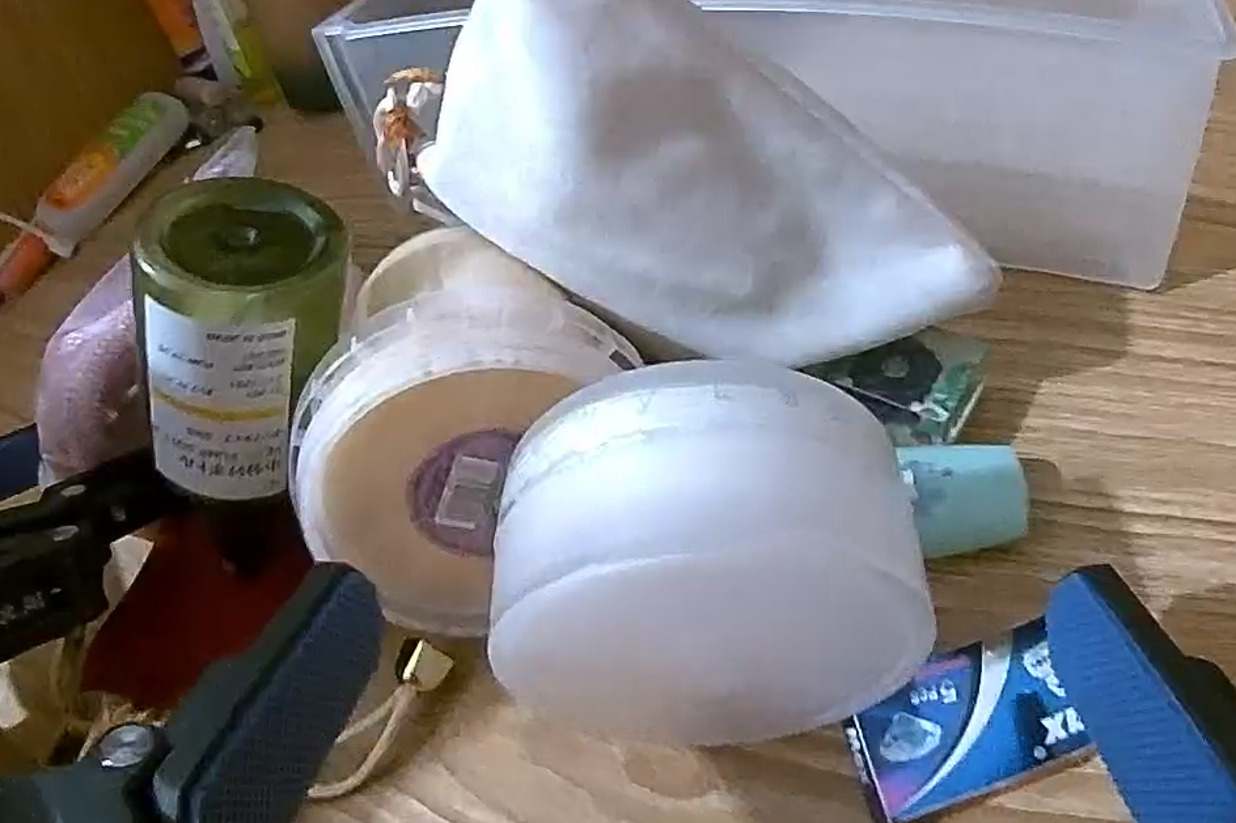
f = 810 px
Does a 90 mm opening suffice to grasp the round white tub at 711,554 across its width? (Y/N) Y.
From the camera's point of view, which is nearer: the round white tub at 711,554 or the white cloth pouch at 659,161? The round white tub.
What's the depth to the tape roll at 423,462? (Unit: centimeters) Roughly 12.4 cm.
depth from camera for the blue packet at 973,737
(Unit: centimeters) Roughly 11.6 cm.
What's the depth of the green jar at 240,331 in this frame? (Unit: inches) Roughly 4.6 in.
